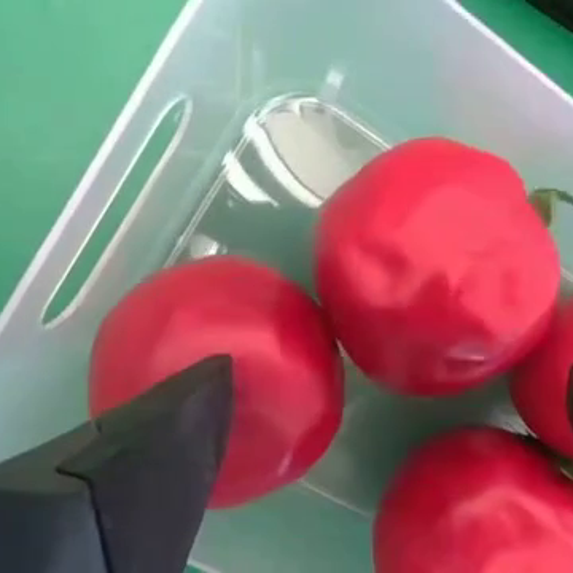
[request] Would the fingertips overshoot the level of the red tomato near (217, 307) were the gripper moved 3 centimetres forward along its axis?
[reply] Yes.
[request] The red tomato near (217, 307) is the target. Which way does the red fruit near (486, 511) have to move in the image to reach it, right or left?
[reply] Left.
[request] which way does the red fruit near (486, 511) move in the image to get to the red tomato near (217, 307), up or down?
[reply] Up.
